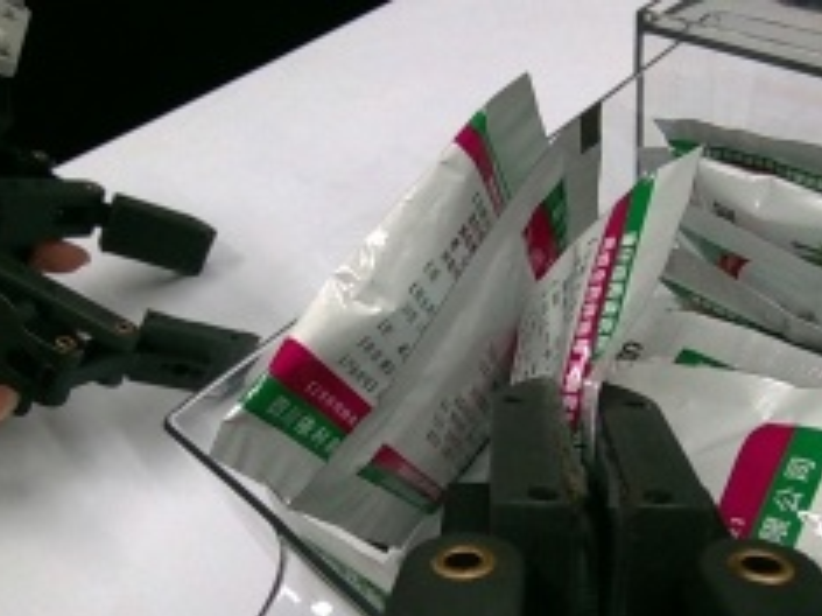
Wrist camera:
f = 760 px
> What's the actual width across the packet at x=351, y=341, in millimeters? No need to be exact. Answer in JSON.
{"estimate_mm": 18}
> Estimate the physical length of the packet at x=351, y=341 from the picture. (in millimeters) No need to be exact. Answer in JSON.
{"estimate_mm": 82}
